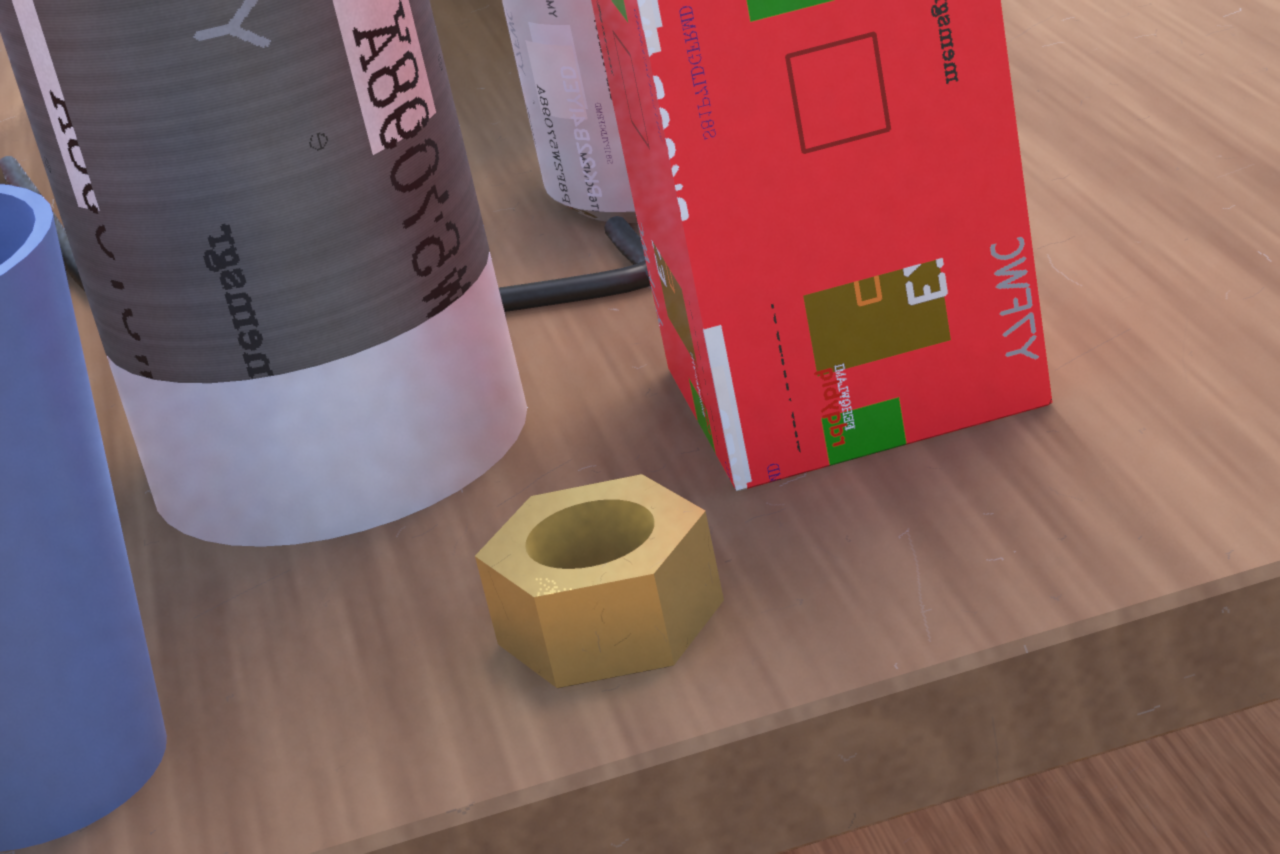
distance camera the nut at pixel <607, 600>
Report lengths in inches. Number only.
17.3
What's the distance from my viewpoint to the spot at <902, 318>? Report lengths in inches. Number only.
19.4
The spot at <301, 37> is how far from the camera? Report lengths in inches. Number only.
18.6
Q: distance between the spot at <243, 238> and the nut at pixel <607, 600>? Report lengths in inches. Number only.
4.4
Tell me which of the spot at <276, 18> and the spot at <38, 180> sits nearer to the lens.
spot at <276, 18>
